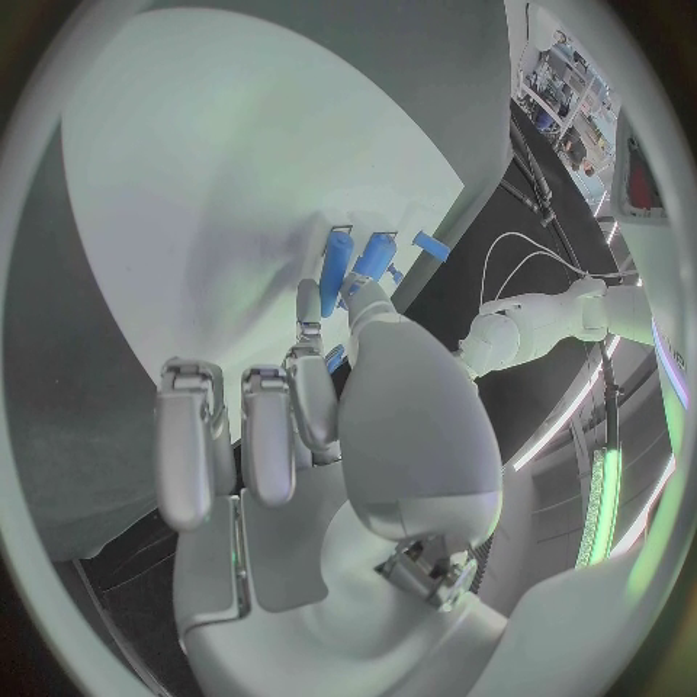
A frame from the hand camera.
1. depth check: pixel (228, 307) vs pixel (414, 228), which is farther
Pixel (414, 228).
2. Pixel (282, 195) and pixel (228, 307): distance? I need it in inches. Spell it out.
Two inches.
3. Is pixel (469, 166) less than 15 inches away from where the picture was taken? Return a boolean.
True
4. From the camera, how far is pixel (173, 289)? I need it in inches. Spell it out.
Three inches.
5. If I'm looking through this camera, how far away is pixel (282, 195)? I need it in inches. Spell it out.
Three inches.
